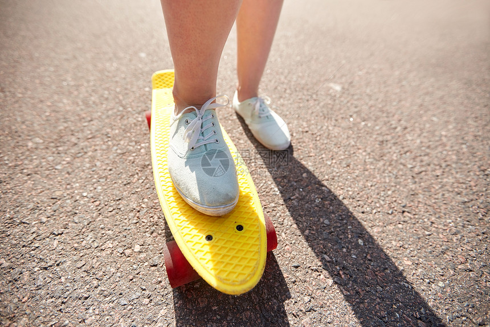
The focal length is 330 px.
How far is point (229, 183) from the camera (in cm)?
51.4
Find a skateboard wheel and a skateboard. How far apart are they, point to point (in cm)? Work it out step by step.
Skateboard wheel: at (178, 266), depth ≈ 47.9 cm
Skateboard: at (202, 232), depth ≈ 49.7 cm
Offset across the image ≈ 5.6 cm
Depth offset = 49.7 - 47.9 = 1.8 cm
Distance = √(offset across the image² + depth offset²) = √(5.6² + 1.8²) = 5.9 cm
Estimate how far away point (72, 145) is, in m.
0.73
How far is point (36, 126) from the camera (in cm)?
76.9
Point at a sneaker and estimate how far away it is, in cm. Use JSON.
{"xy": [201, 161], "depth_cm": 53.3}
